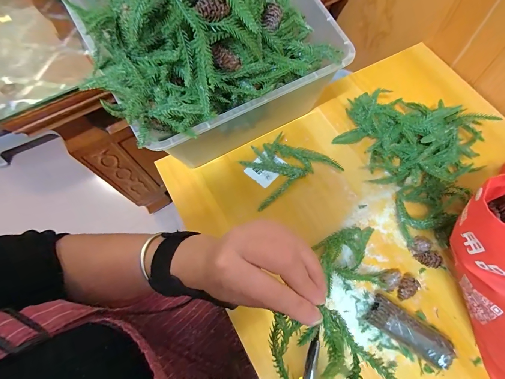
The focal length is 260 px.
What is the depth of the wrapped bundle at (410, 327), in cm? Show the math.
Edge pixels: (370, 304), (453, 360)
Real size ≈ 12.7 cm
Size in the image = √((453 - 370)² + (360 - 304)²) = 100 px
Distance = focal length · real size / size in the image = 260 · 12.7 / 100 = 33.0 cm
